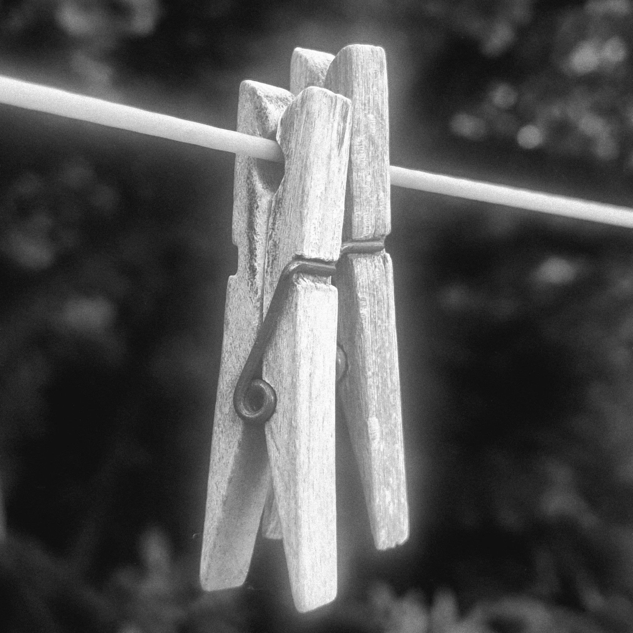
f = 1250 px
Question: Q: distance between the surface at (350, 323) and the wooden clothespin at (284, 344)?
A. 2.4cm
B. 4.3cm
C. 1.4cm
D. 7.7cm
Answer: C

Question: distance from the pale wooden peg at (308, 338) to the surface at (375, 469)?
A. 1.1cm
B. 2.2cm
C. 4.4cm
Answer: B

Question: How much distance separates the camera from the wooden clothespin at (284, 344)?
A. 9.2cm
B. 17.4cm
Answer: B

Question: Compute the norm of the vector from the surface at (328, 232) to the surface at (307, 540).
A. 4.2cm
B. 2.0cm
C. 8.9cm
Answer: A

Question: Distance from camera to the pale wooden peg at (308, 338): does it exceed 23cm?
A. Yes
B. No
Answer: B

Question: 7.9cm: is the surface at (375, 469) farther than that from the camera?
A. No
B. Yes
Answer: B

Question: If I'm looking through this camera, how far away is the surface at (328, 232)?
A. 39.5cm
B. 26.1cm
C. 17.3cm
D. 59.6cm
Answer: C

